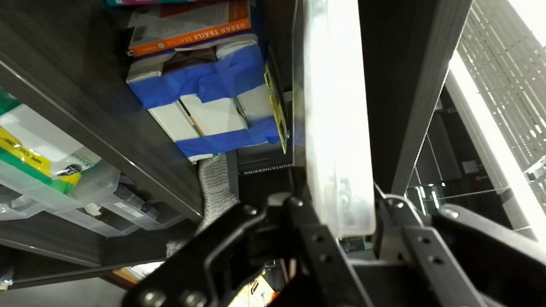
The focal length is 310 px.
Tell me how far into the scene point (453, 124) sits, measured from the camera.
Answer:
About 561.6 cm.
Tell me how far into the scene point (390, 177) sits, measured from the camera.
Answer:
About 50.3 cm.
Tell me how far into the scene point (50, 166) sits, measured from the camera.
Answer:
About 51.9 cm.
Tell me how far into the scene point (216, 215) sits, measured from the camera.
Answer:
About 60.2 cm.
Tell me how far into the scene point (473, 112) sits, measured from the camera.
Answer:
About 490.6 cm.
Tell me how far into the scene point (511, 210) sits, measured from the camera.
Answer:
About 435.4 cm.
